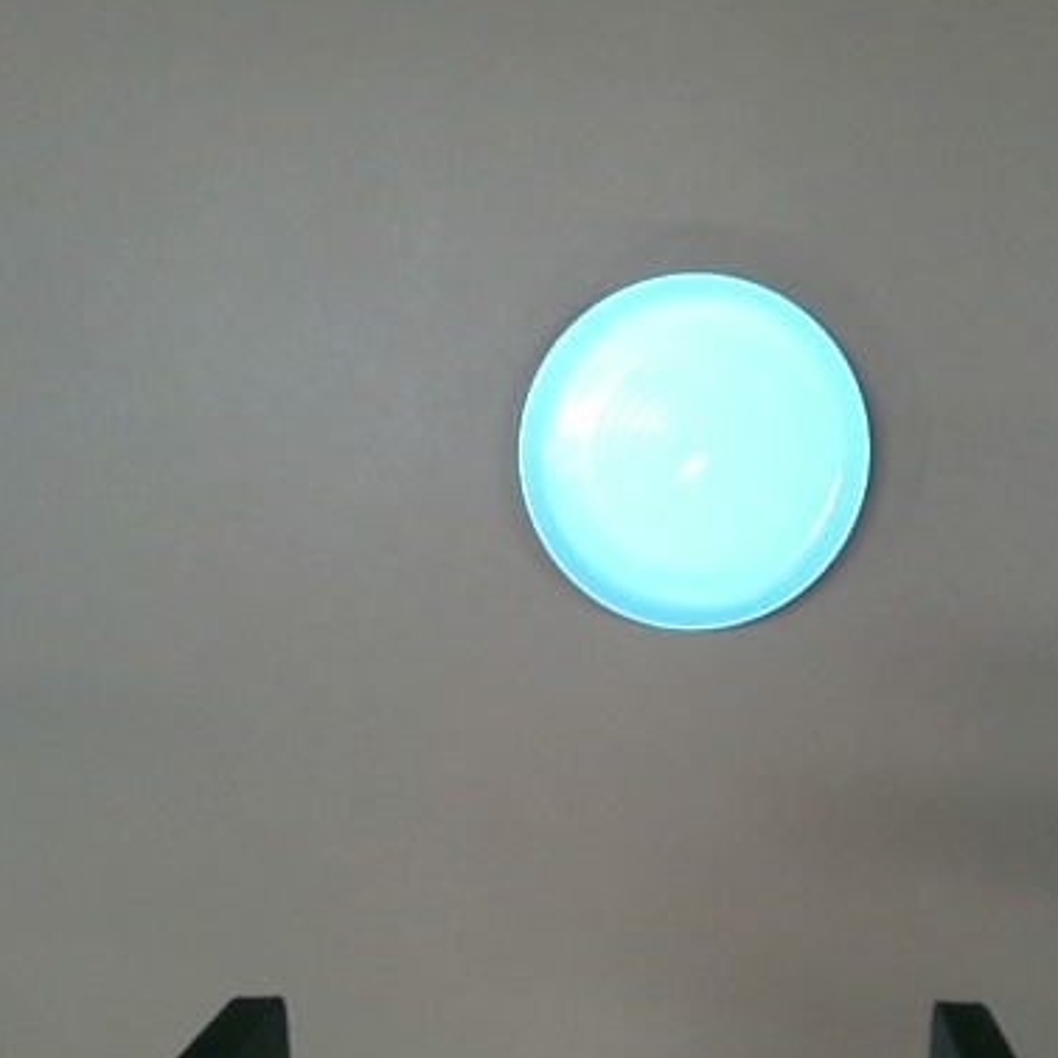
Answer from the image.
**What would you say the width of the light blue plate is? No need to be exact.**
184 mm.

**Give me the range from the camera to the light blue plate. No need to be exact.**
585 mm.

